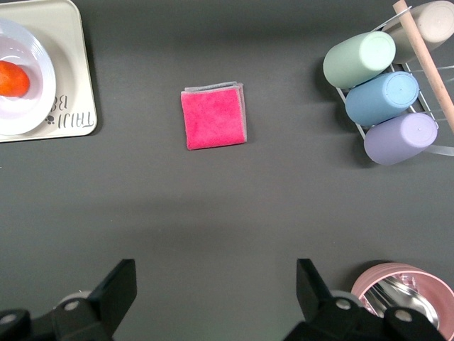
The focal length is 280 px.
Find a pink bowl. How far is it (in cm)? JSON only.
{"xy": [433, 288], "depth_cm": 53.3}
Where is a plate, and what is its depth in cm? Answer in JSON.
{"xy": [23, 113], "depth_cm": 56.8}
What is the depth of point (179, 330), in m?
0.65
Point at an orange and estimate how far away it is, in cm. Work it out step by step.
Pixel: (15, 82)
Opposite edges: (14, 64), (14, 96)
Size in pixels = 96 - 64 = 32 px
Actual size ≈ 6.1 cm
Distance = focal length × actual size / size in pixels = 280 × 6.1 / 32 = 53.4 cm
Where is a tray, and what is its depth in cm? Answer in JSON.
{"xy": [54, 21], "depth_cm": 54.6}
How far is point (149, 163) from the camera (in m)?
0.58
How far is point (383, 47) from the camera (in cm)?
37.6
